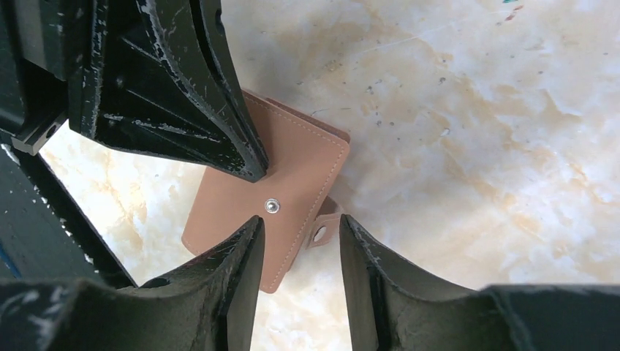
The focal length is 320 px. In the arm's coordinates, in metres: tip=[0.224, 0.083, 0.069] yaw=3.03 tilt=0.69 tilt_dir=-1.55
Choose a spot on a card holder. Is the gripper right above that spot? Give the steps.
Card holder: pixel (306, 145)
Going straight down, the gripper lands at: (308, 204)
Gap right in the image ≈ -0.002 m
Gap up in the image ≈ 0.032 m
Image right, in the arm's axes = (cos(yaw), sin(yaw)) = (cos(3.03), sin(3.03)) = (-0.994, 0.111)
Image up, in the arm's axes = (-sin(yaw), cos(yaw)) = (-0.111, -0.994)
Move = gap right × image right + gap up × image up = -0.002 × (-0.994, 0.111) + 0.032 × (-0.111, -0.994) = (-0.002, -0.032) m
New position = tip + move = (0.224, 0.083) + (-0.002, -0.032) = (0.222, 0.051) m
Length of the move = √((-0.002)² + (-0.032)²) = 0.032 m
Lined up (within 0.02 m)? 0.032 ≥ 0.02, so no
